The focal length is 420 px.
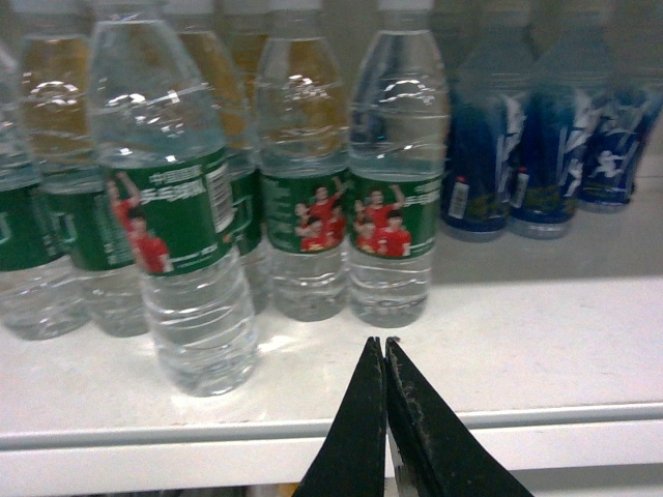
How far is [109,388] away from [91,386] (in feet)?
0.04

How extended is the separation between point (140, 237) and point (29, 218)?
0.398ft

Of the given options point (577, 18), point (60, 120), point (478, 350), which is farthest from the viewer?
point (577, 18)

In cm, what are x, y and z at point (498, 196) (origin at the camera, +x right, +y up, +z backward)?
(15.6, 5.9, -40.3)

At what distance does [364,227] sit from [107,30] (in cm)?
16.9

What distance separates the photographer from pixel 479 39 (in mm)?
357

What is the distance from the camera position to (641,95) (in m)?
0.41

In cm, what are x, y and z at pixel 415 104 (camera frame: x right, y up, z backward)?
(4.4, 8.8, -23.8)

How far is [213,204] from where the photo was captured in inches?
8.09

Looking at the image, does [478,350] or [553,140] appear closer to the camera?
[478,350]

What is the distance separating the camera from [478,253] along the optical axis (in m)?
0.41

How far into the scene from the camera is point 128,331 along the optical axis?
11.84 inches

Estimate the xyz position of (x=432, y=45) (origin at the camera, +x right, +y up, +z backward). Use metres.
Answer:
(0.054, 0.124, -0.240)

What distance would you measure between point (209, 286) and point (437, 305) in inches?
7.35

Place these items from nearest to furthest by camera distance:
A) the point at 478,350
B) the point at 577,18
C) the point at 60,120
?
the point at 60,120 < the point at 478,350 < the point at 577,18

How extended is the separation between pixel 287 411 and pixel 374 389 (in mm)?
187

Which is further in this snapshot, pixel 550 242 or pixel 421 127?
pixel 550 242

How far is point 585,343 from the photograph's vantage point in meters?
0.30

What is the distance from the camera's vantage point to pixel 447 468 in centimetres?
6.1

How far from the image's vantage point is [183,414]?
0.25m

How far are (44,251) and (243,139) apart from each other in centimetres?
15.5

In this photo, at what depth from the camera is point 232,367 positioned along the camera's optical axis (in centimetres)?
25.5
